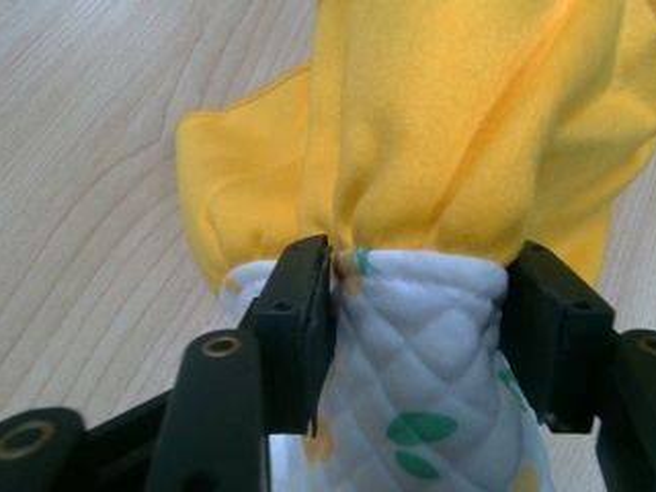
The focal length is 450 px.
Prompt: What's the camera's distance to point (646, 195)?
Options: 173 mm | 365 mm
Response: 173 mm

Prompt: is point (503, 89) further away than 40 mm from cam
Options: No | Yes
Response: Yes

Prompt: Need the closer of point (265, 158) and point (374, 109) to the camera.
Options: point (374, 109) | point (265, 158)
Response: point (374, 109)

